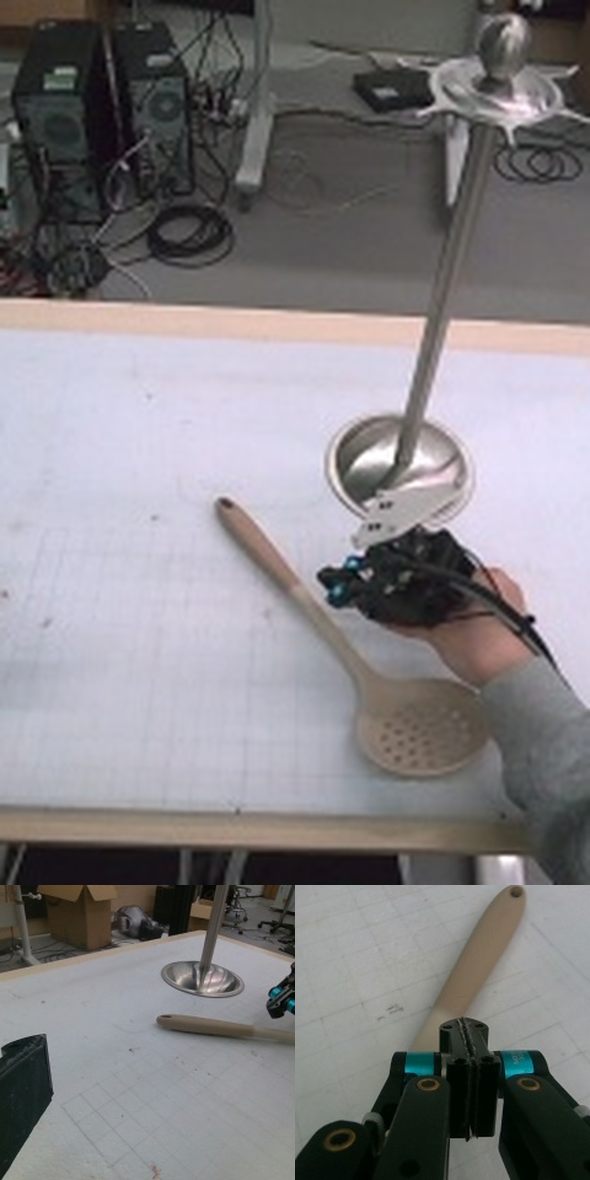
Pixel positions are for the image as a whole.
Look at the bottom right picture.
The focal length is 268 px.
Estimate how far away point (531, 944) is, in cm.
17.3
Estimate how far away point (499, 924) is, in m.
0.176
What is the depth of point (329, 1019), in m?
0.147
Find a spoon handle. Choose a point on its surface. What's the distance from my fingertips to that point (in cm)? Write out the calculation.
Where the fingertips would meet: pixel (454, 1052), depth ≈ 11.2 cm
Spoon handle: pixel (474, 965), depth ≈ 16.0 cm
Ahead = object depth - fingertip depth = 16.0 - 11.2 = 4.8 cm
Right of the fingertips ≈ 1.6 cm
Down from the fingertips ≈ -4.9 cm
Distance = √(ahead² + right² + down²) = √(4.8² + 1.6² + (-4.9)²) = 7.0 cm
